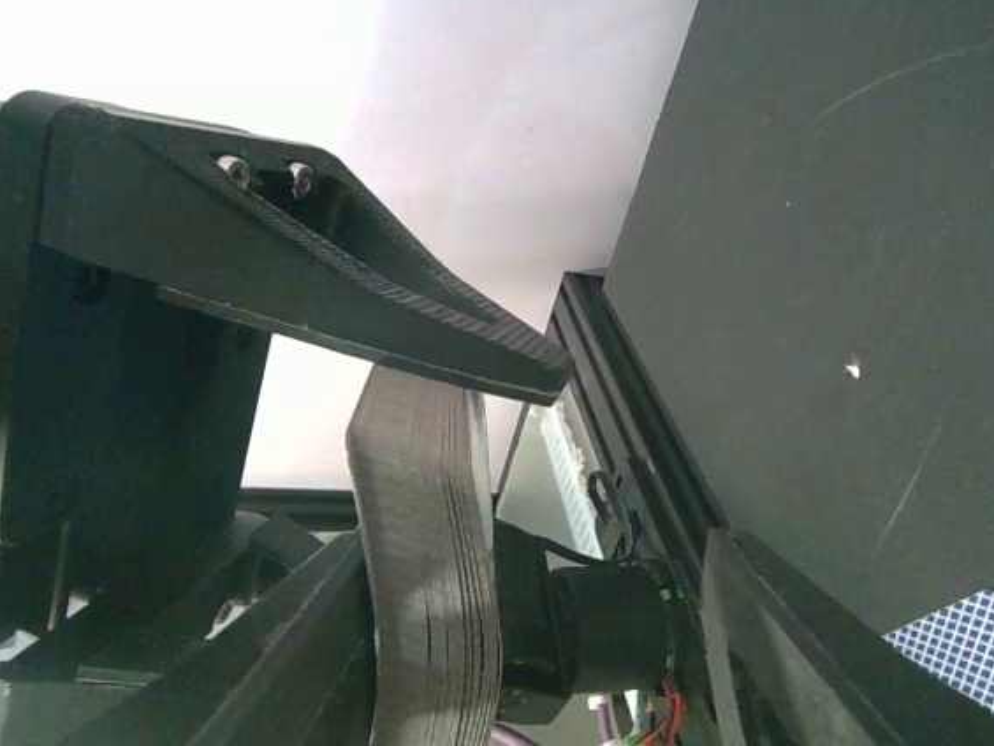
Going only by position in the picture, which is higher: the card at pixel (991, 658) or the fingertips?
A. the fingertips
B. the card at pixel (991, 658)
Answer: A
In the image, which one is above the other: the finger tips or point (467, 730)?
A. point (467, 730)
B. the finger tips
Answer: B
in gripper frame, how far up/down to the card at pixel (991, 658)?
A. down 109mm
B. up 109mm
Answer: A
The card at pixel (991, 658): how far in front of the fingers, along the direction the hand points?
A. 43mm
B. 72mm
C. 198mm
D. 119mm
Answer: B
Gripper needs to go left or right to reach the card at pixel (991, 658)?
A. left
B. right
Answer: B
